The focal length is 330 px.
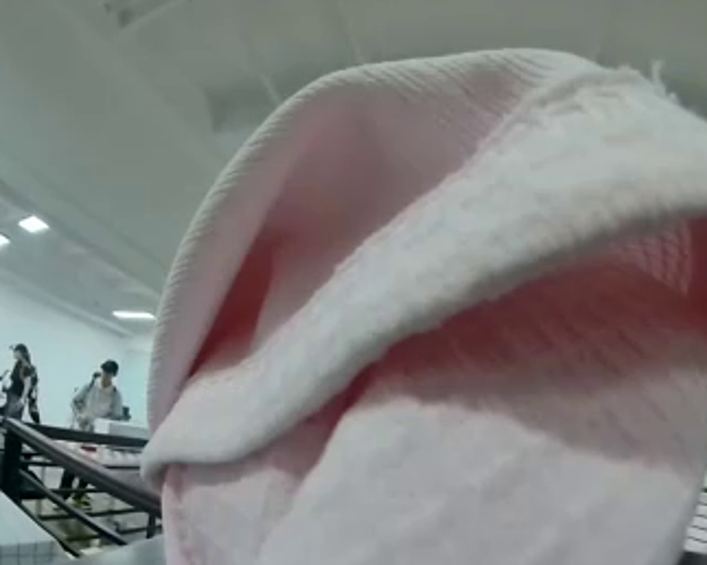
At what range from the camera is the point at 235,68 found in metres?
2.330

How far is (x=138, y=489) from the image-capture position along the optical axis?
3.027ft

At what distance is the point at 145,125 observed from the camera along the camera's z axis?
86.18 inches

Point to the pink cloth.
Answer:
[456,458]

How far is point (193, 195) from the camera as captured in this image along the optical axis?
2698 mm

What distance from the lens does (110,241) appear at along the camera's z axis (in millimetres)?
2015

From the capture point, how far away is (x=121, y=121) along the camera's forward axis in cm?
201.0

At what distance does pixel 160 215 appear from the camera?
240.2 cm

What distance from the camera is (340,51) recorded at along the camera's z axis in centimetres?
211.9
